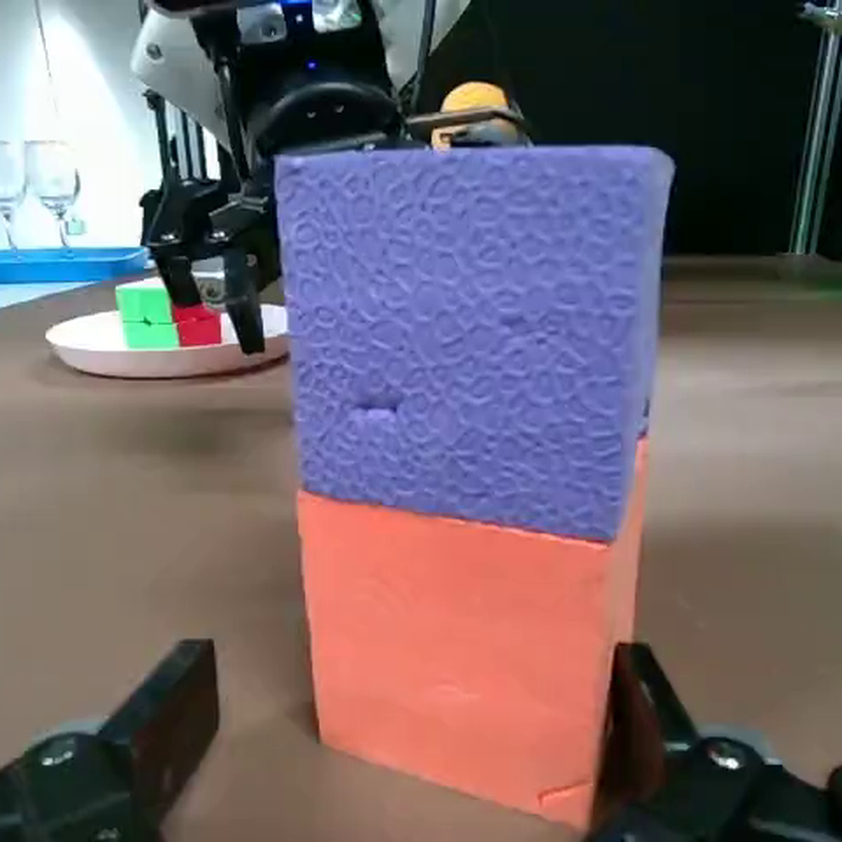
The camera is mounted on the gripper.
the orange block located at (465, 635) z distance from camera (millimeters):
127
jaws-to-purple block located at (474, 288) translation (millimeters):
12 to the right / 78 up / 41 back
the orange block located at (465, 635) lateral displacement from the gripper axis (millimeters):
11 to the right
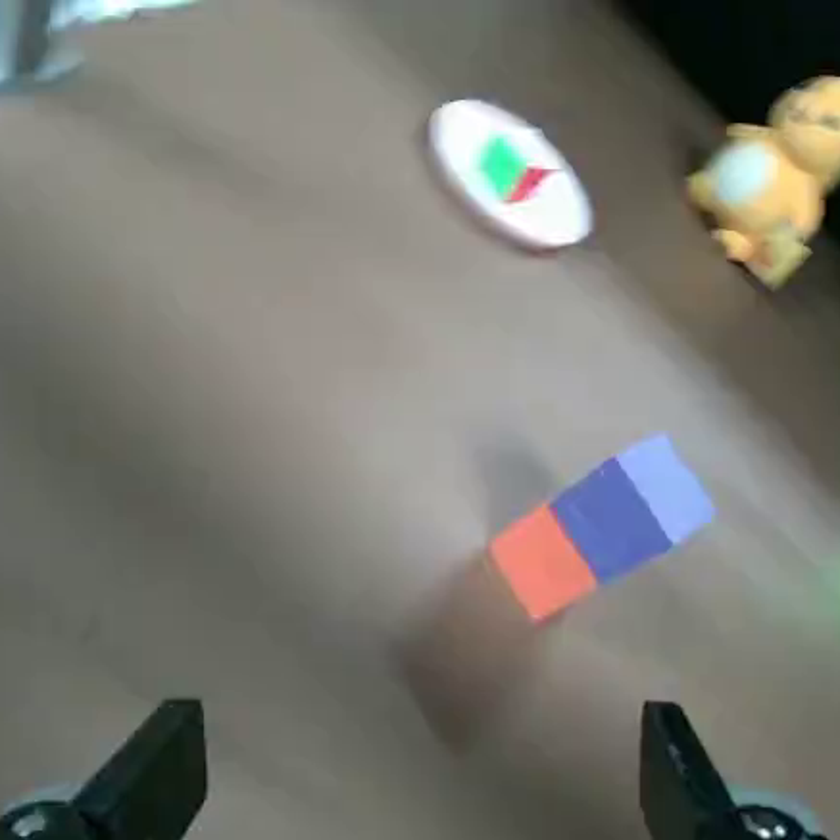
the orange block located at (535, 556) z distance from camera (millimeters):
489
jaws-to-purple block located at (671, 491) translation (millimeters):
123 to the right / 3 up / 288 forward
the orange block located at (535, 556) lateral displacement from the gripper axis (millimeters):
46 to the right
